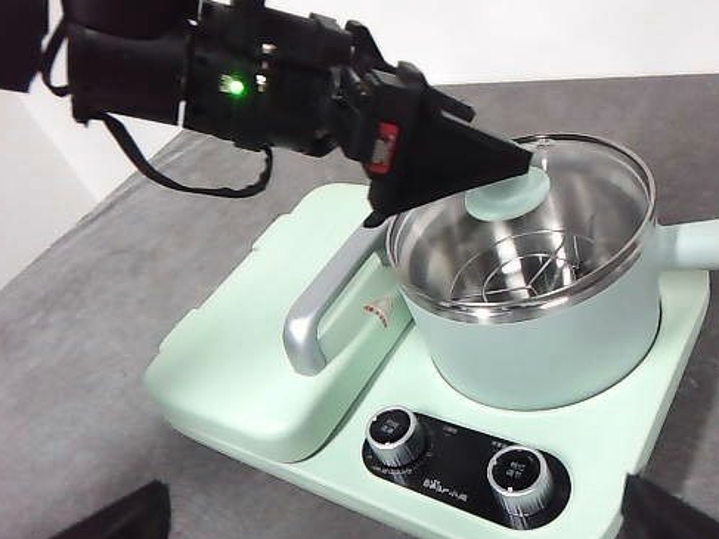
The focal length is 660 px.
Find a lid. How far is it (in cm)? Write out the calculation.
Position in the image: (566, 206)
Edges: (419, 303), (641, 162)
Span in pixels = √((641 - 419)² + (303 - 162)²) = 263 px
Physical span ≈ 15.3 cm
Distance = focal length × physical span / span in pixels = 660 × 15.3 / 263 = 38.4 cm
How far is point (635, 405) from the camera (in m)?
0.386
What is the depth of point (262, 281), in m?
0.537
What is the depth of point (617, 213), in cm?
37.9
